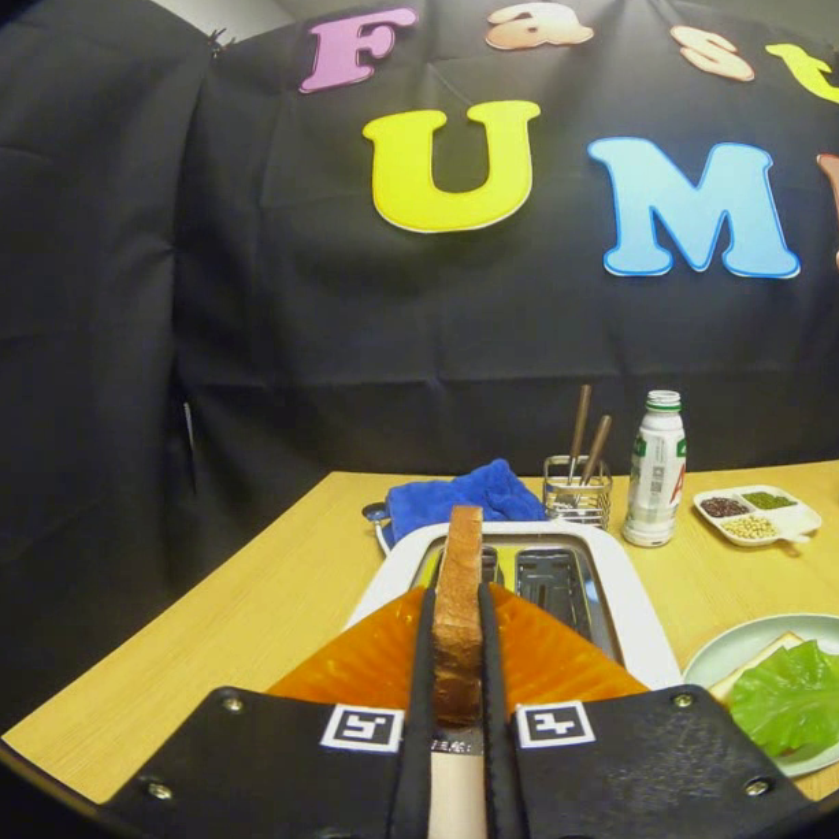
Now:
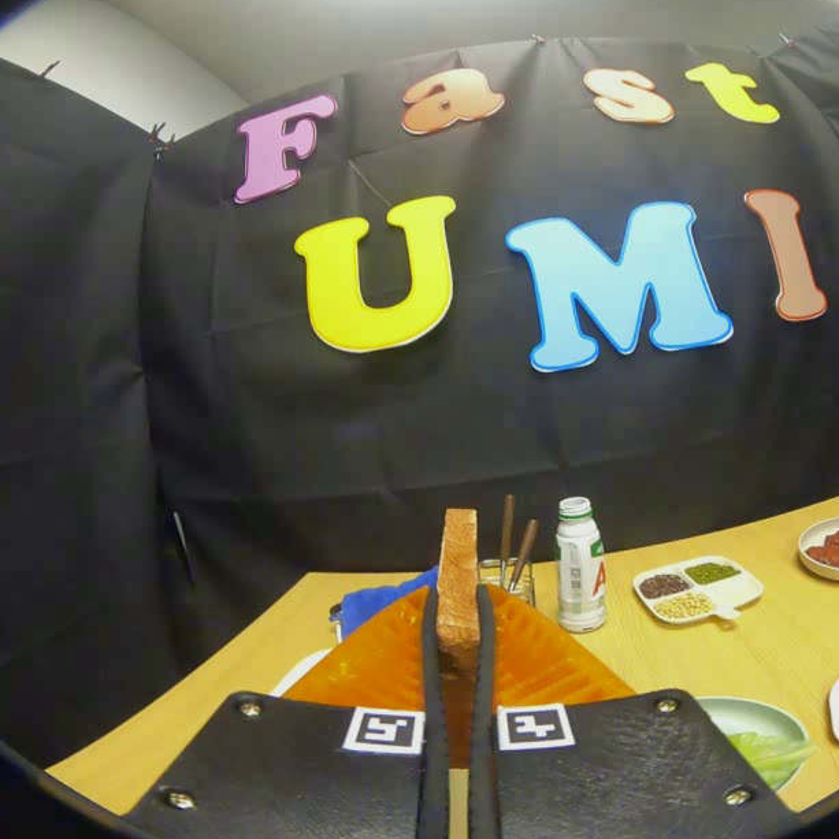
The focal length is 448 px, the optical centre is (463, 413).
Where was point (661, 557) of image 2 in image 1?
[712, 483]
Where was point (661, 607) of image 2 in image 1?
[728, 526]
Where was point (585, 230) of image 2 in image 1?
[667, 154]
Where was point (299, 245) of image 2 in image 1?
[368, 130]
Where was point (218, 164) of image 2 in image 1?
[284, 58]
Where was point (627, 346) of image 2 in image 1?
[700, 264]
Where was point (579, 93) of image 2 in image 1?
[665, 42]
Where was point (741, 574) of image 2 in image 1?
[797, 505]
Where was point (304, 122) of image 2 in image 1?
[382, 28]
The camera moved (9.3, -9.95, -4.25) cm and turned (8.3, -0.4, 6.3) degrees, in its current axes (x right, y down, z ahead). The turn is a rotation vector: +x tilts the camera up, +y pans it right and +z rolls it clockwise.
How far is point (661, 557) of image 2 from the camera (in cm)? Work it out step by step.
In image 1: (712, 483)
Lens distortion: too large to triangulate
Estimated depth ~ 65.3 cm
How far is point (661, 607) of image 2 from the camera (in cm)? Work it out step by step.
In image 1: (728, 526)
Lens distortion: too large to triangulate
Estimated depth ~ 48.6 cm
